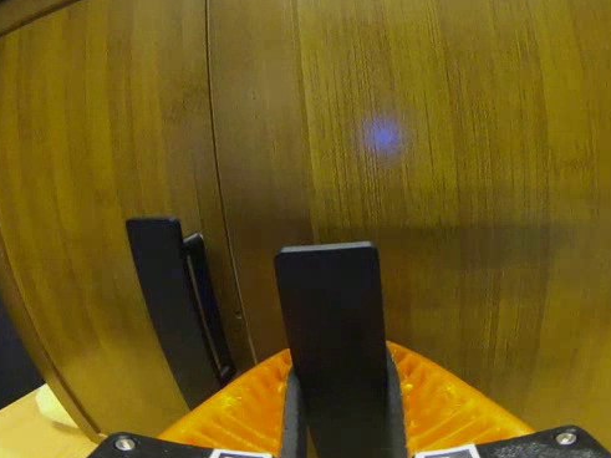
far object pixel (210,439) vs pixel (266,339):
pixel (266,339)
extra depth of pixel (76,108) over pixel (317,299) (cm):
8
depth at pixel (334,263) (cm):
13
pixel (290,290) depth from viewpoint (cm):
13
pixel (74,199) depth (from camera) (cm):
23
